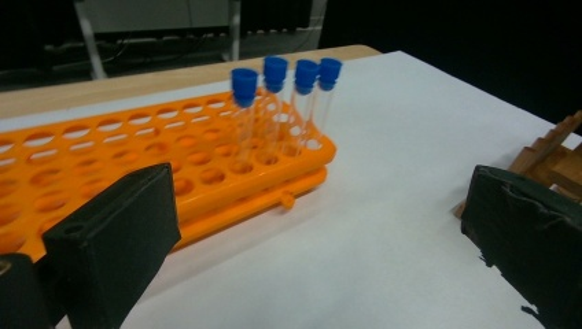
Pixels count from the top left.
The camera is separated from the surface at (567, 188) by 20.7 centimeters.
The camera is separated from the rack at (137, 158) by 21.1 centimeters.
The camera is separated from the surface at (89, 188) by 18.6 centimeters.
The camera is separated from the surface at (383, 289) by 21.4 centimeters.
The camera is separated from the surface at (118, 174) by 19.5 centimeters.
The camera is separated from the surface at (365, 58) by 57.0 centimeters.
